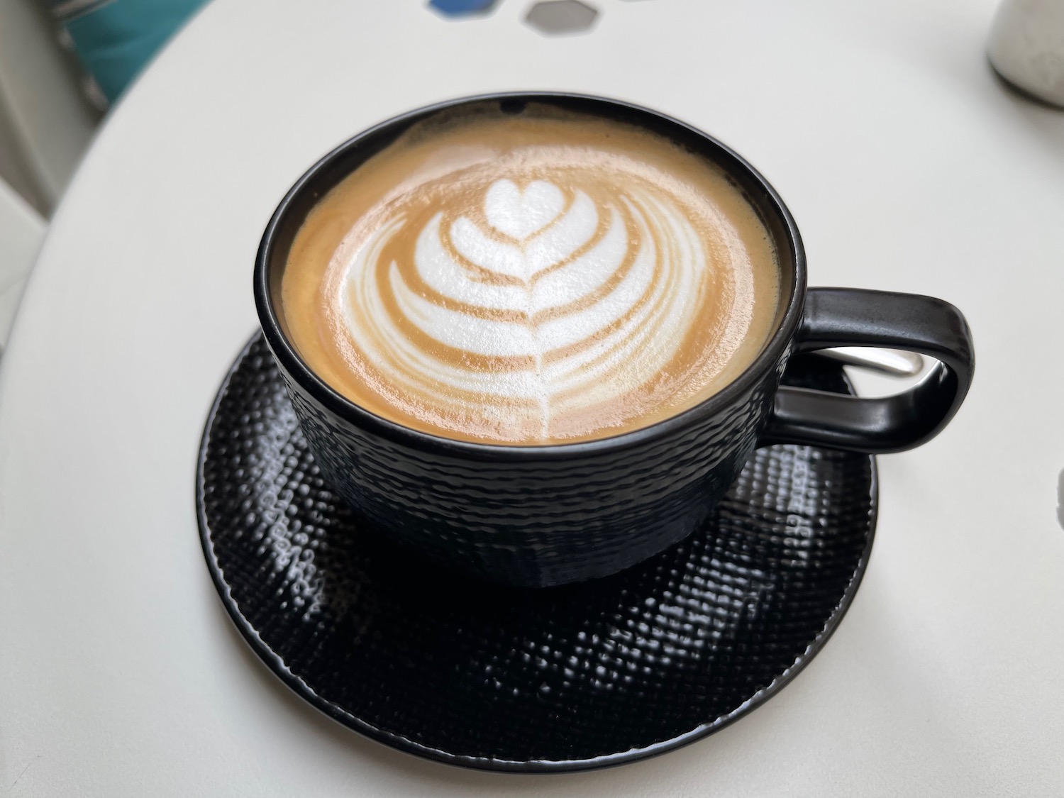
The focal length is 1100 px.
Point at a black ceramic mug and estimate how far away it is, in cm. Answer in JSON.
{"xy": [616, 470], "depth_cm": 17.8}
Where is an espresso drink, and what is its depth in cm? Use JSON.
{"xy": [529, 279], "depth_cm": 21.6}
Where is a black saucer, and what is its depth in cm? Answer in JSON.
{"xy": [525, 640], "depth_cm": 20.9}
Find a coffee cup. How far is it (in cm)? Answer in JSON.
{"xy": [557, 342], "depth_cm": 20.6}
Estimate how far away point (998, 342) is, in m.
0.264
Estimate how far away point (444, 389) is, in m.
0.201
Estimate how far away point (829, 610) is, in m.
0.208
